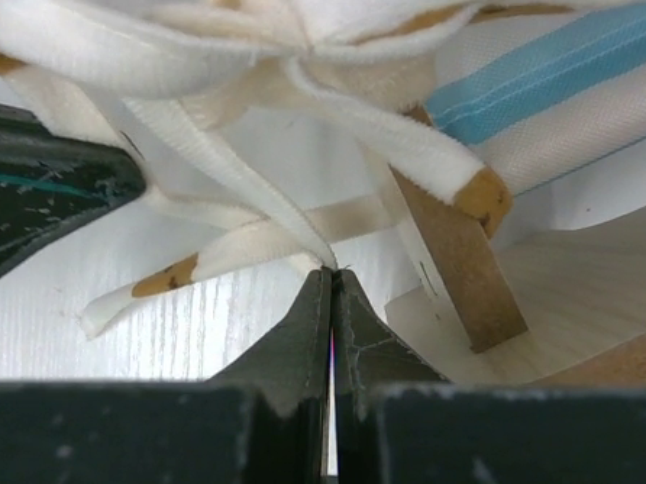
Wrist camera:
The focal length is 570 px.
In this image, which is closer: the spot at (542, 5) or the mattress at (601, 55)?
spot at (542, 5)
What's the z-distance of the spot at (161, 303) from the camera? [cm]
24.8
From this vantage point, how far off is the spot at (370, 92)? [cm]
9.8
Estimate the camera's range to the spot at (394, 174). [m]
0.118
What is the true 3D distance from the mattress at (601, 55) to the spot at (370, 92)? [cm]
7.5
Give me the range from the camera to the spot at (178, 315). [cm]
24.8
